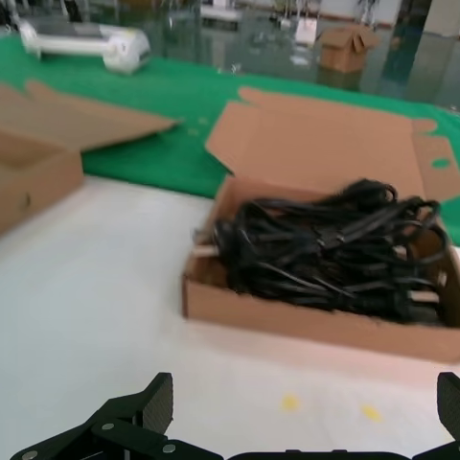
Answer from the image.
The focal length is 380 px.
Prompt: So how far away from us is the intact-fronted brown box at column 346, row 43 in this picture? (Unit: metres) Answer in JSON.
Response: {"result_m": 3.11}

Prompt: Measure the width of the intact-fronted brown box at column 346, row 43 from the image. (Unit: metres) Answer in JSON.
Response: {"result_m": 0.44}

